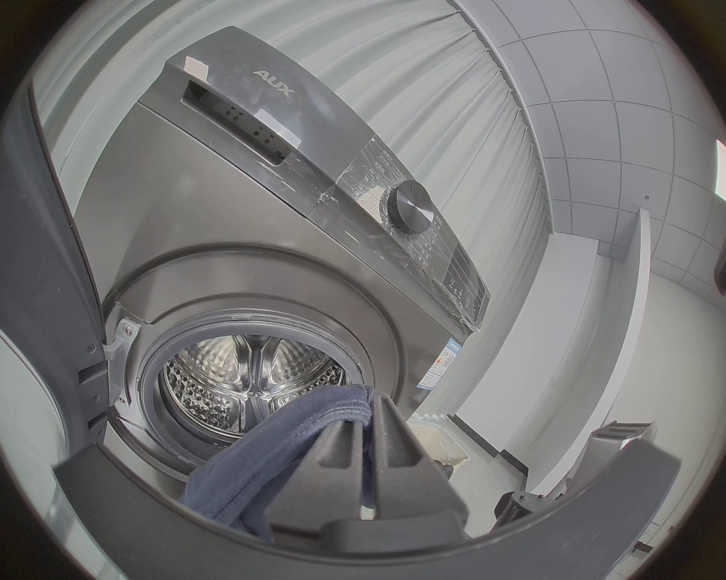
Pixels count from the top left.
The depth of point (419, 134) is 804 mm.
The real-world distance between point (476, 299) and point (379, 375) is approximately 226 mm.
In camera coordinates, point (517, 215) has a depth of 1407 mm.
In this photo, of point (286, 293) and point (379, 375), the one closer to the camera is point (286, 293).
